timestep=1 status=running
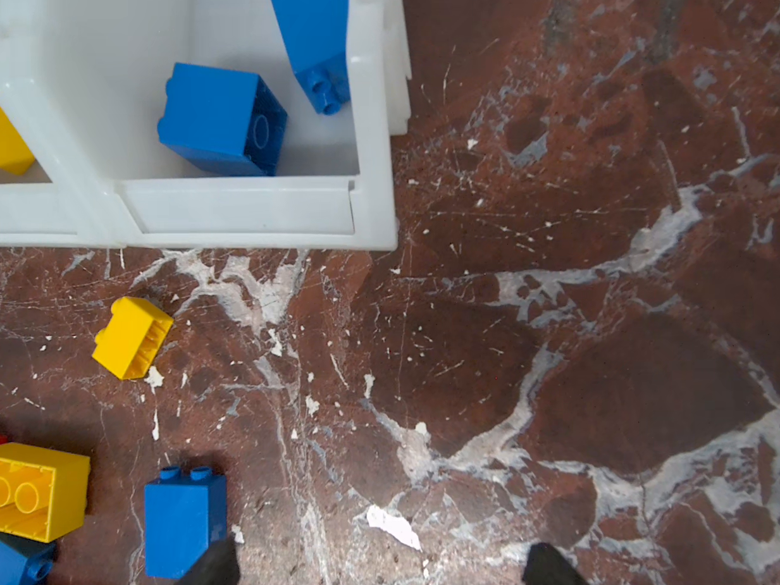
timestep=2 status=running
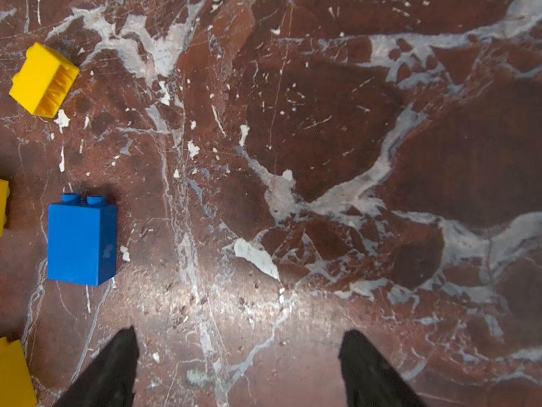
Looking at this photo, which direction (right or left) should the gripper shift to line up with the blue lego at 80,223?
left

